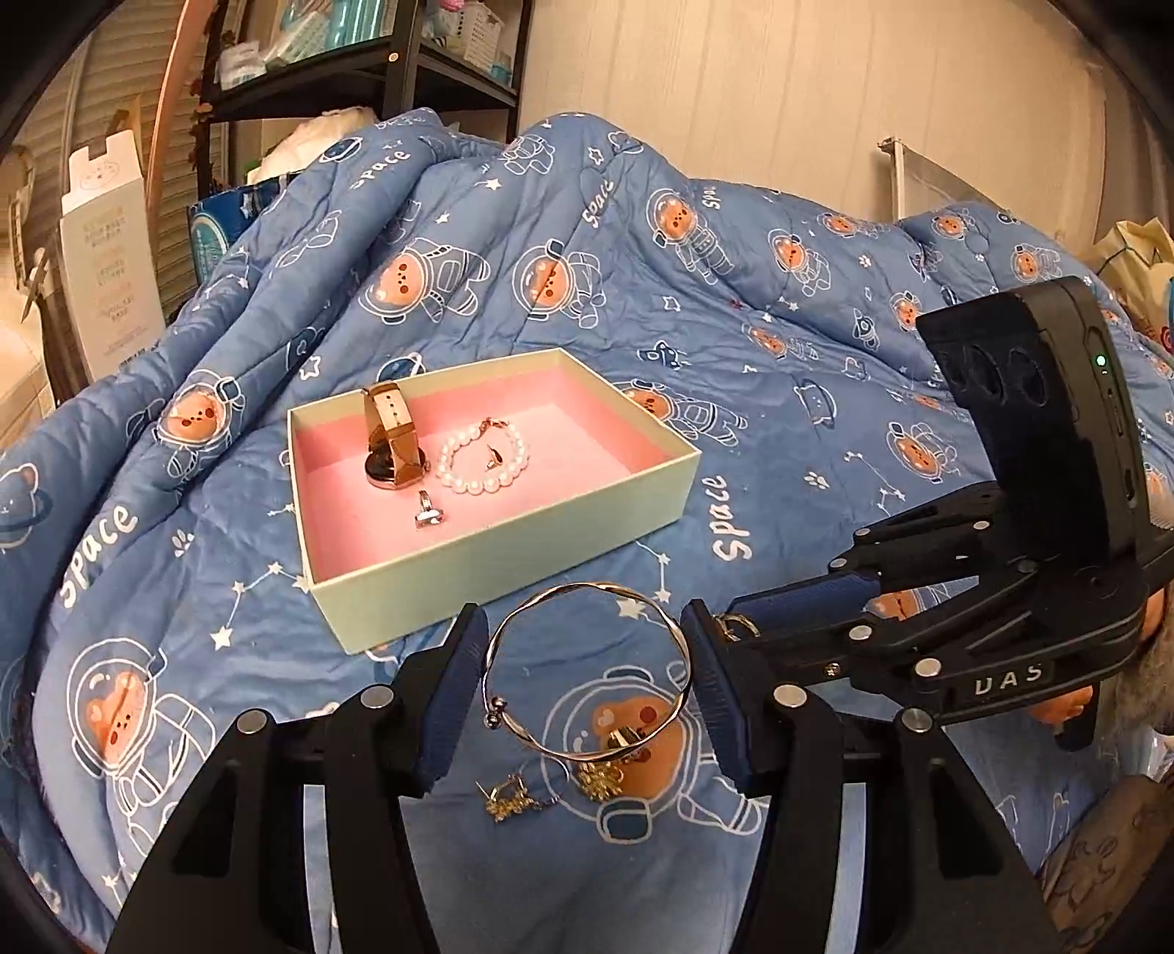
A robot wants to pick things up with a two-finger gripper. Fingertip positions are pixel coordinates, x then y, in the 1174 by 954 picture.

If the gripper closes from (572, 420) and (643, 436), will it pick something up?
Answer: No

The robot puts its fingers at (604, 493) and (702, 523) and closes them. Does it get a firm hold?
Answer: Yes

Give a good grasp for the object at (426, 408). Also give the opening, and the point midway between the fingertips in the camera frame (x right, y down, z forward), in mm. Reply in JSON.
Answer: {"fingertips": [[352, 453], [445, 448]], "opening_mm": 55, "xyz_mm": [-106, -25, 238]}

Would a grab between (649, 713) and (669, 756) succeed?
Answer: Yes

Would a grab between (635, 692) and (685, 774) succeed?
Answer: Yes

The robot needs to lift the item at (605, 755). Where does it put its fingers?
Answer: [[621, 702], [674, 776]]

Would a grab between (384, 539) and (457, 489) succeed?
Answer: Yes

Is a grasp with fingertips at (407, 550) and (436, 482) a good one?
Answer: No

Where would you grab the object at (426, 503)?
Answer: [[387, 547], [461, 489]]

